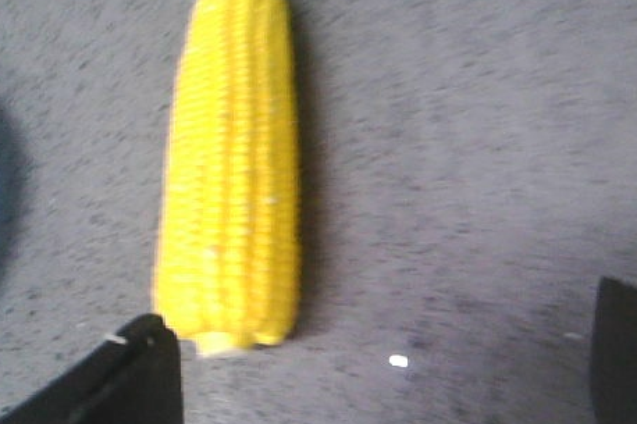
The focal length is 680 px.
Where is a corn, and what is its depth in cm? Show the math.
Position in the image: (228, 257)
Edges: (168, 139), (295, 146)
Apparent size = sqrt((295 - 168)**2 + (146 - 139)**2) = 127 px
True size ~ 4.7 cm
Depth = focal length * true size / apparent size = 680 * 4.7 / 127 = 25.2 cm
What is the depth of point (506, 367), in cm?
24.8
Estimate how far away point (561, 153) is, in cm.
27.5
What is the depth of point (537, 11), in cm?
30.2
